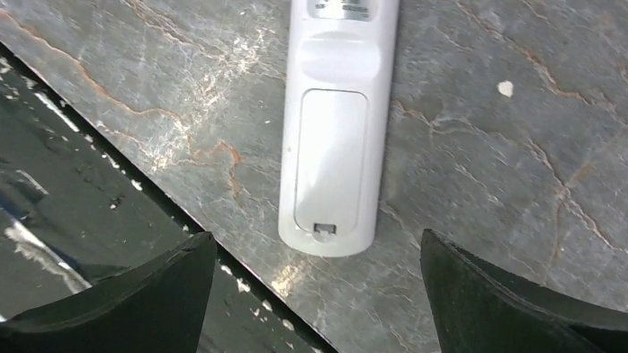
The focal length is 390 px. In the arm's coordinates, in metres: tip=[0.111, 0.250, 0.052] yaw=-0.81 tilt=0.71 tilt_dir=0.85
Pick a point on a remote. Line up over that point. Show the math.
Remote: at (336, 131)
Spot straight below the gripper: (321, 225)
Gap right in the picture ≈ 0.007 m
Gap up in the picture ≈ 0.040 m
Picture right, in the arm's axes = (cos(yaw), sin(yaw)) = (cos(-0.81), sin(-0.81)) = (0.689, -0.724)
Picture up, in the arm's axes = (-sin(yaw), cos(yaw)) = (0.724, 0.689)
Move = gap right × picture right + gap up × picture up = 0.007 × (0.689, -0.724) + 0.040 × (0.724, 0.689) = (0.034, 0.022) m
Goal = tip + move = (0.111, 0.250) + (0.034, 0.022) = (0.145, 0.272) m
Length of the move = √(0.034² + 0.022²) = 0.040 m
Lined up to begin with (within 0.02 m)? 0.040 ≥ 0.02, so no
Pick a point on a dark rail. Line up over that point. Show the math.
Dark rail: at (48, 158)
Spot straight below the gripper: (321, 225)
Gap right in the picture ≈ -0.141 m
Gap up in the picture ≈ 0.028 m
Picture right, in the arm's axes = (cos(yaw), sin(yaw)) = (cos(-0.81), sin(-0.81)) = (0.689, -0.724)
Picture up, in the arm's axes = (-sin(yaw), cos(yaw)) = (0.724, 0.689)
Move = gap right × picture right + gap up × picture up = -0.141 × (0.689, -0.724) + 0.028 × (0.724, 0.689) = (-0.077, 0.121) m
Goal = tip + move = (0.111, 0.250) + (-0.077, 0.121) = (0.034, 0.371) m
Length of the move = √((-0.077)² + 0.121²) = 0.143 m
Lined up to begin with (within 0.02 m)? 0.143 ≥ 0.02, so no
